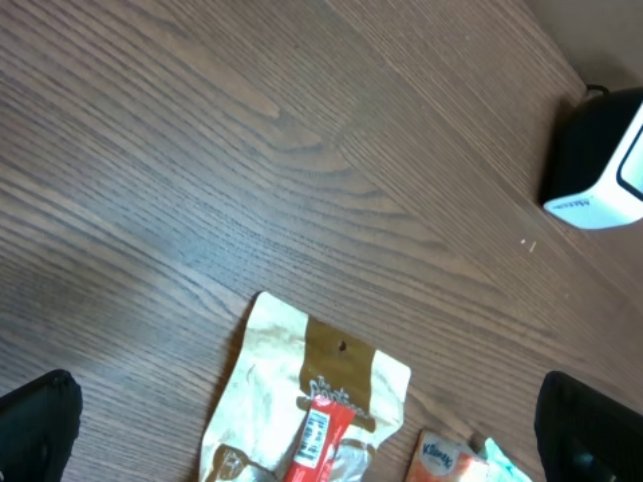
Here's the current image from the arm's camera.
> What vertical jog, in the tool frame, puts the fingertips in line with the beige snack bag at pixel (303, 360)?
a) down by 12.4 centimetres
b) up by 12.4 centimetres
a
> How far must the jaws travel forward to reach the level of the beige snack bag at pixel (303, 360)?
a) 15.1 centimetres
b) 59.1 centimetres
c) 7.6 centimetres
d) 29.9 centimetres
a
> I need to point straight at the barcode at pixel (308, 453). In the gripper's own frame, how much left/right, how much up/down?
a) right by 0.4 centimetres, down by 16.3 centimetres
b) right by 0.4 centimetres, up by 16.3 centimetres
a
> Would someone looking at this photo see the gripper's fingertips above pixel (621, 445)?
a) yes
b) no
a
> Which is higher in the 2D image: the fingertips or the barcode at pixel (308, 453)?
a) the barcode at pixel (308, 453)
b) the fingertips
b
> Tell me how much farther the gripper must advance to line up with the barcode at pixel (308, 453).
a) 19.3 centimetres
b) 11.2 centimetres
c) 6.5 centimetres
b
